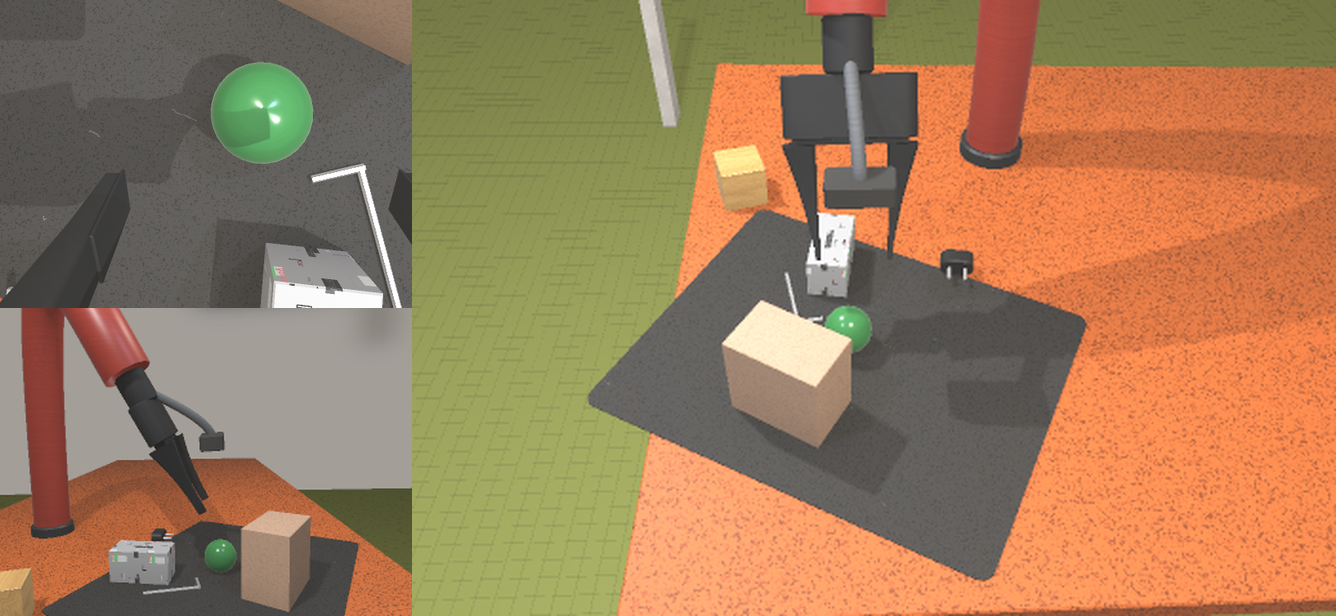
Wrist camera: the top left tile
Q1. How far the fingers are from the hex key at 373,220 (inches)? Return JSON.
A1. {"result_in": 5.1}

Q2. Lateral offset, tool tip to the ball at 261,112 (inches)? Return JSON. Positive means right.
A2. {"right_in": 0.3}

Q3. What's the remaining forward stroke to the ball at 261,112 (inches)? Return JSON.
A3. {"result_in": 2.4}

